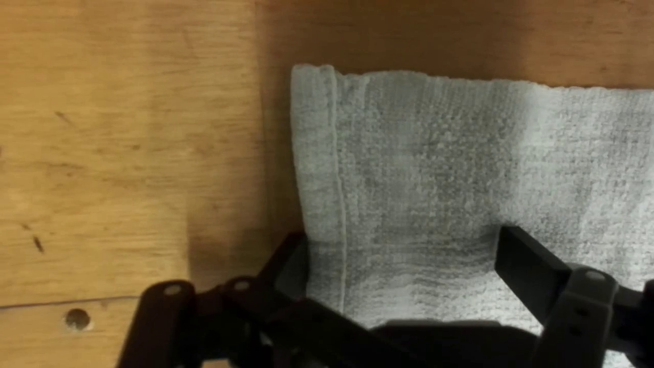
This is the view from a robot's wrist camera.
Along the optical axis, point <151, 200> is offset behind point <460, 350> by 5.9 cm.
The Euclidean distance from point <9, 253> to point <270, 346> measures 11.0 cm.
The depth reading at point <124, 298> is 15.1 cm.
